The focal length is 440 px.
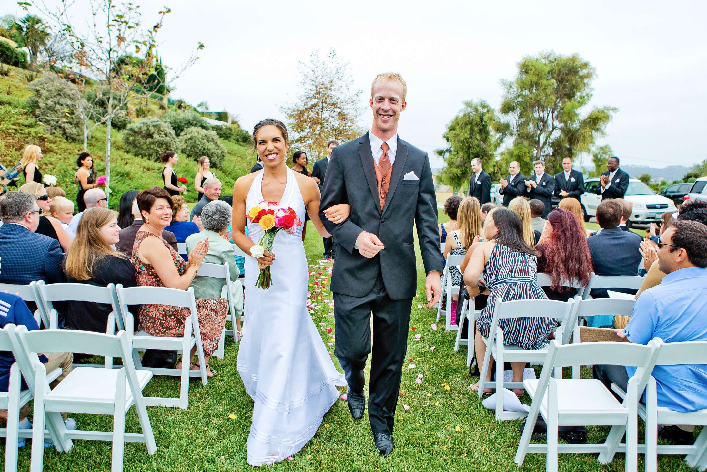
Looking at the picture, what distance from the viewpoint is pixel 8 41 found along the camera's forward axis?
22.4 m

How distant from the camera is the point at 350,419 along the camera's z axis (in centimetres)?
333

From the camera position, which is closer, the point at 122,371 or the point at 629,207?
the point at 122,371

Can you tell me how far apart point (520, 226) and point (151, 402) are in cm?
332

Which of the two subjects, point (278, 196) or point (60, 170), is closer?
point (278, 196)

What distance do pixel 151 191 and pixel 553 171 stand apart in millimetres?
28659

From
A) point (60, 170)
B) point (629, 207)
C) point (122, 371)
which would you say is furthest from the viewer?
point (60, 170)

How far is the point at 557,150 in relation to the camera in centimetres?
2825

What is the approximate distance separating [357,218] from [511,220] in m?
1.66

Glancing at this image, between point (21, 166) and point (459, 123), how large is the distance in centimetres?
2323

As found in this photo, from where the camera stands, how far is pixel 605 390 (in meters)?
2.76

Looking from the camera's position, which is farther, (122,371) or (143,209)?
(143,209)

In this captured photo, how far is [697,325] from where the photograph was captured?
2.59 metres

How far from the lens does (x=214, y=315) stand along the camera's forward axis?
161 inches

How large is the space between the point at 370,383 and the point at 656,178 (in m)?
37.4

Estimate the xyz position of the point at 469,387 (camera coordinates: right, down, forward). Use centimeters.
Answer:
(101, 133, 385)

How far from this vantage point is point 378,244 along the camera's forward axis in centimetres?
253

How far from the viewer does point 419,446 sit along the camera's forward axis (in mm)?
3043

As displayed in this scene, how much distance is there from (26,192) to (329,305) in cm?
368

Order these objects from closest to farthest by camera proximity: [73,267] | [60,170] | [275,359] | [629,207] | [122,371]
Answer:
[122,371]
[275,359]
[73,267]
[629,207]
[60,170]

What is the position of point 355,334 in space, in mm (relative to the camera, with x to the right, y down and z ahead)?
(13, 636, 2833)

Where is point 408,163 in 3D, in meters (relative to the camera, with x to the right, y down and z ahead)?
(0.35, -0.46, 2.76)

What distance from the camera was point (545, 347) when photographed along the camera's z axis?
353 centimetres
